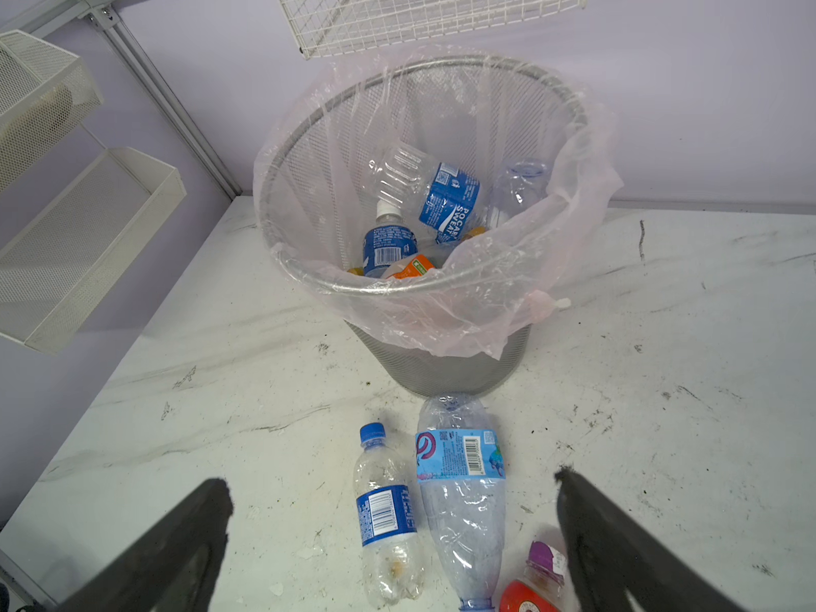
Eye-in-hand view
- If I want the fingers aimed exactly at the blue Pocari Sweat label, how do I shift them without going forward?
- Right: 5.6 cm, up: 1.2 cm
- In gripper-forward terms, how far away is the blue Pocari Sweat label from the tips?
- 29.6 cm
